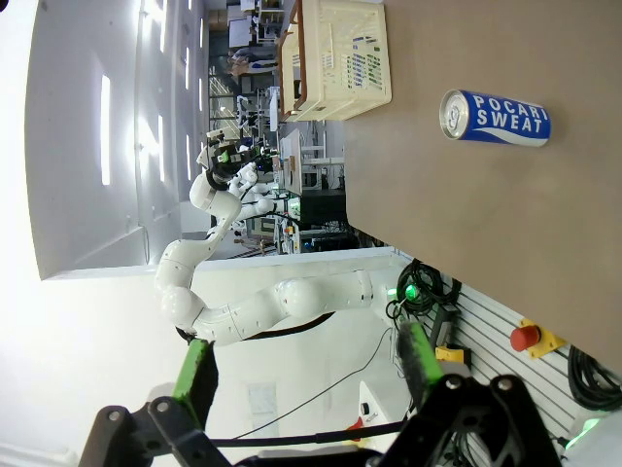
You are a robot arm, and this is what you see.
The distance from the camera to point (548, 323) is 350 mm.
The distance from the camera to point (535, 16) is 291 mm.
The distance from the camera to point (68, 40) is 1945 mm.
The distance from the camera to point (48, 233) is 1887 mm.
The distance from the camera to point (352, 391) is 2275 mm.
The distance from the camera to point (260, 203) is 3161 mm.
